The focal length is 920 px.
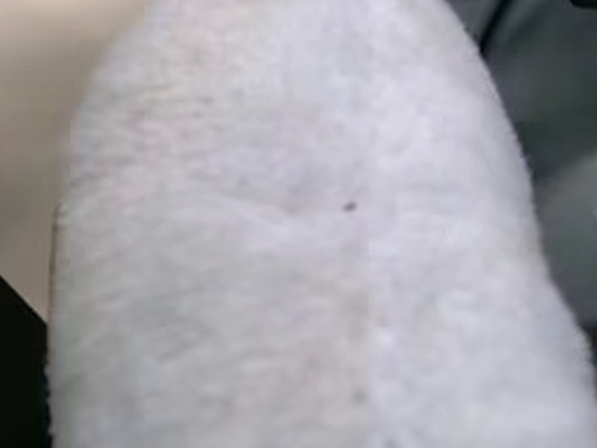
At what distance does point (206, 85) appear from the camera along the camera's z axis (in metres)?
0.07

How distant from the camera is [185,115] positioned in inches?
2.65

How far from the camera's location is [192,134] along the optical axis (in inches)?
2.64

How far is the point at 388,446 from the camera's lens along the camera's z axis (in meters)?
0.08

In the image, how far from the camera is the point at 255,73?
0.226ft

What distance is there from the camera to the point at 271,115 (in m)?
0.07

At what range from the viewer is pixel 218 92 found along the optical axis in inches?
2.68

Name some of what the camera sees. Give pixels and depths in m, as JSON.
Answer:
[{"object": "toy", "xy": [332, 428], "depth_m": 0.078}]
